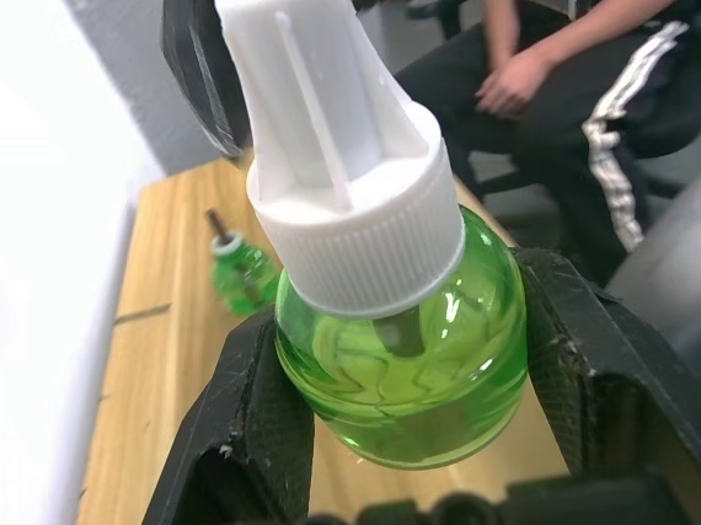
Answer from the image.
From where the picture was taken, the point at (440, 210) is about 6.4 centimeters away.
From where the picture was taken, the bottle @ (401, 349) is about 7.1 centimeters away.
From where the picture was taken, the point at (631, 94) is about 80.3 centimeters away.
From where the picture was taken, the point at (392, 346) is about 7.1 centimeters away.
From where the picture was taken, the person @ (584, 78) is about 84.0 centimeters away.
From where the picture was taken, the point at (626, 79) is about 81.2 centimeters away.
